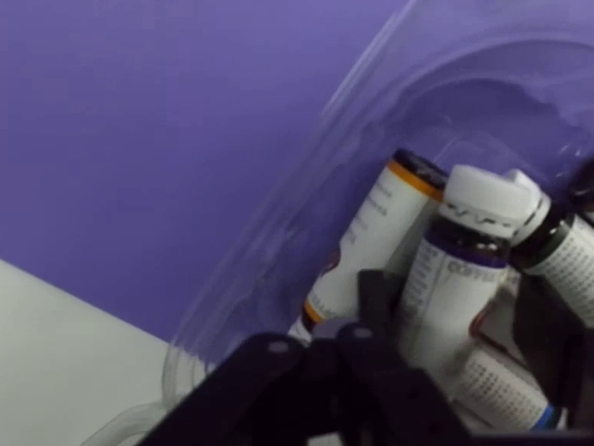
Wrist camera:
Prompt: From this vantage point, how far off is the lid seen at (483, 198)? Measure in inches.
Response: 5.8 in.

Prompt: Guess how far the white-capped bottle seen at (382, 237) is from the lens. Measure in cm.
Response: 16.0 cm.

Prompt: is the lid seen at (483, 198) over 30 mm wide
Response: No.

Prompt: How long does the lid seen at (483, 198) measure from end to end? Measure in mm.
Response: 22 mm.

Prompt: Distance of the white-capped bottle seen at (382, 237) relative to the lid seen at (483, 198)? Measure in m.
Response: 0.031 m.

